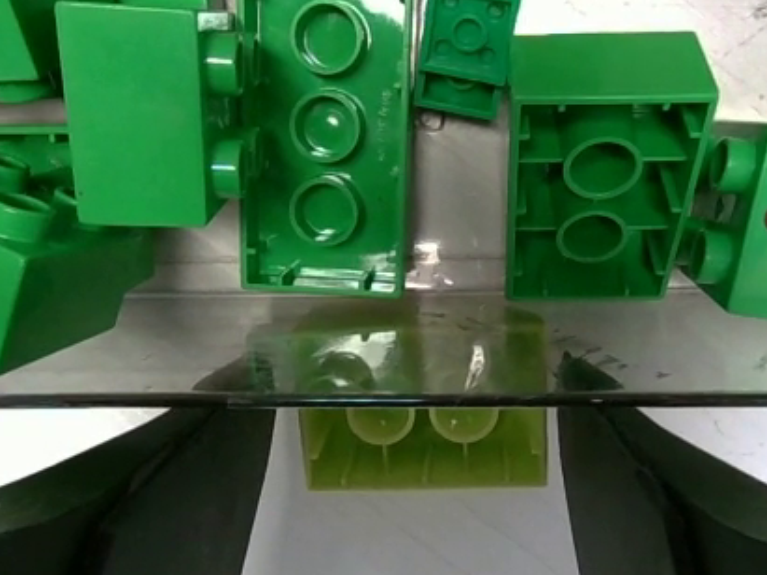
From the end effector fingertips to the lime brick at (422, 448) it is 14 mm.
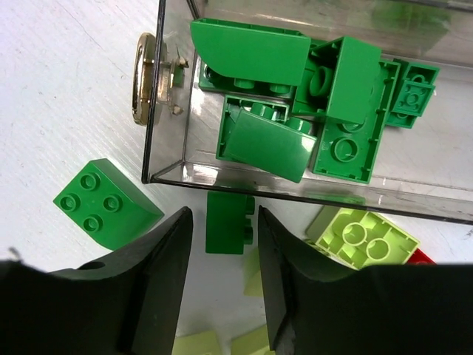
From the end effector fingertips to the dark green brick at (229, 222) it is 9 mm.
